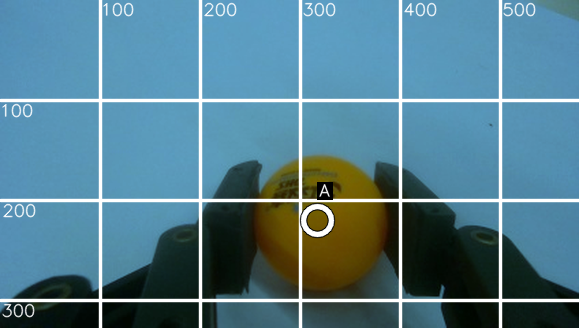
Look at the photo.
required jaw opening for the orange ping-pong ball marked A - 1.4 inches
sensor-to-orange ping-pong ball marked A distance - 2.7 inches
